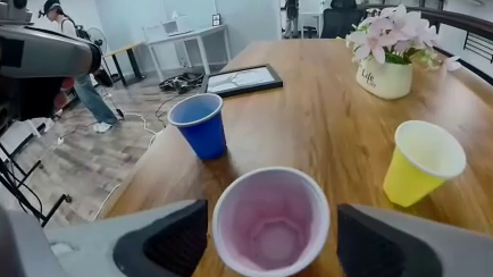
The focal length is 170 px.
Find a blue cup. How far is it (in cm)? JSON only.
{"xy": [200, 125], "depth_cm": 19.7}
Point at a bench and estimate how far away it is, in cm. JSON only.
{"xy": [322, 117], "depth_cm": 30.2}
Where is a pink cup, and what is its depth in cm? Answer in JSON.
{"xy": [270, 224], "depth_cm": 14.5}
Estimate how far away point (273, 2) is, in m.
2.583
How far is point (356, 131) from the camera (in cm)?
26.4
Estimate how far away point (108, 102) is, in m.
2.435
